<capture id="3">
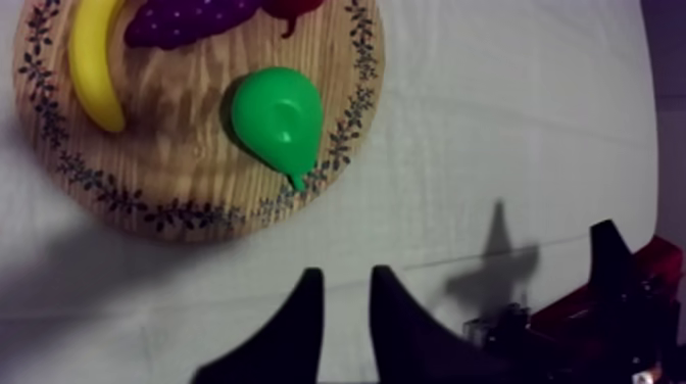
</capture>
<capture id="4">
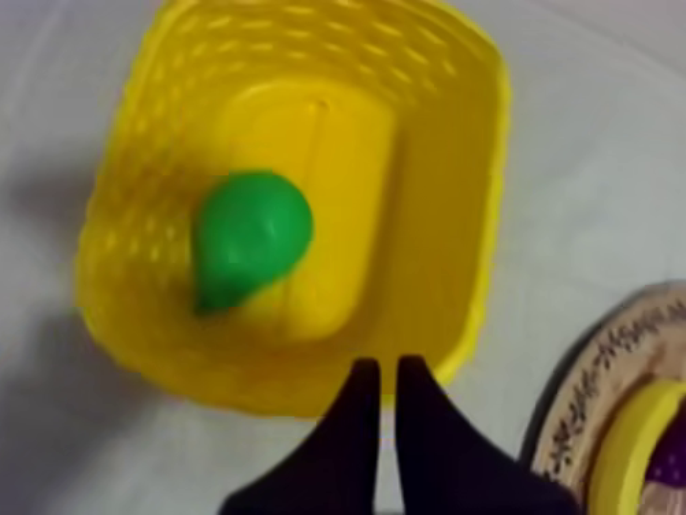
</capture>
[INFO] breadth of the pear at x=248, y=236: 0.07 meters
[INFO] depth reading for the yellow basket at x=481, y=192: 0.26 meters
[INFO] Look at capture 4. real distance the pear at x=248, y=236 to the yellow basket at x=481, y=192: 0.13 meters
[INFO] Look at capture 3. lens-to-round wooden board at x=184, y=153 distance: 0.30 meters
